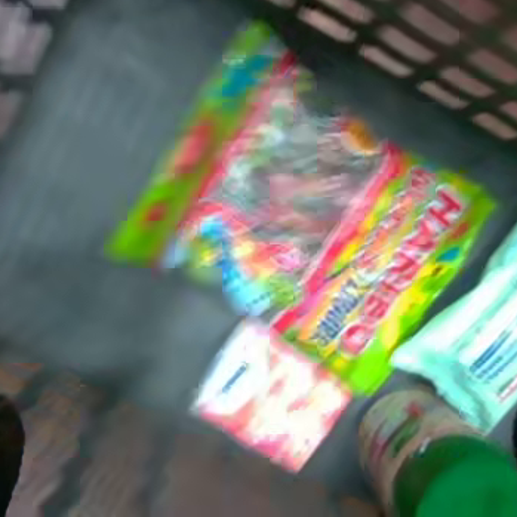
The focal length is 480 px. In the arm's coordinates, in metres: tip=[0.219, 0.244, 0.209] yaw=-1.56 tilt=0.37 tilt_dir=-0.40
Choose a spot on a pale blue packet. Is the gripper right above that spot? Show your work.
Pale blue packet: at (507, 310)
Where the gripper would land: (219, 273)
Gap right in the picture ~ 0.162 m
Gap up in the picture ~ -0.019 m
Picture right, in the arm's axes = (cos(yaw), sin(yaw)) = (cos(-1.56), sin(-1.56)) = (0.011, -1.000)
Picture up, in the arm's axes = (-sin(yaw), cos(yaw)) = (1.000, 0.011)
Move = gap right * picture right + gap up * picture up = 0.162 * (0.011, -1.000) + (-0.019) * (1.000, 0.011) = (-0.017, -0.162) m
New position = tip + move = (0.219, 0.244) + (-0.017, -0.162) = (0.202, 0.082) m
Distance to move = sqrt((-0.017)**2 + (-0.162)**2) = 0.163 m
Lined up (within 0.02 m)? 0.163 >= 0.02, so no
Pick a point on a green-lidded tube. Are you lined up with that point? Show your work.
Green-lidded tube: at (446, 465)
Where the gripper would land: (219, 273)
Gap right in the picture ~ 0.103 m
Gap up in the picture ~ -0.081 m
Picture right, in the arm's axes = (cos(yaw), sin(yaw)) = (cos(-1.56), sin(-1.56)) = (0.011, -1.000)
Picture up, in the arm's axes = (-sin(yaw), cos(yaw)) = (1.000, 0.011)
Move = gap right * picture right + gap up * picture up = 0.103 * (0.011, -1.000) + (-0.081) * (1.000, 0.011) = (-0.080, -0.104) m
New position = tip + move = (0.219, 0.244) + (-0.080, -0.104) = (0.139, 0.140) m
Distance to move = sqrt((-0.080)**2 + (-0.104)**2) = 0.131 m
Lined up (within 0.02 m)? 0.131 >= 0.02, so no
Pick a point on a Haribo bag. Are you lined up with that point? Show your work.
Haribo bag: at (390, 265)
Where the gripper would land: (219, 273)
Gap right in the picture ~ 0.098 m
Gap up in the picture ~ 0.005 m
Picture right, in the arm's axes = (cos(yaw), sin(yaw)) = (cos(-1.56), sin(-1.56)) = (0.011, -1.000)
Picture up, in the arm's axes = (-sin(yaw), cos(yaw)) = (1.000, 0.011)
Move = gap right * picture right + gap up * picture up = 0.098 * (0.011, -1.000) + 0.005 * (1.000, 0.011) = (0.006, -0.098) m
New position = tip + move = (0.219, 0.244) + (0.006, -0.098) = (0.225, 0.146) m
Distance to move = sqrt(0.006**2 + (-0.098)**2) = 0.098 m
Lined up (within 0.02 m)? 0.098 >= 0.02, so no
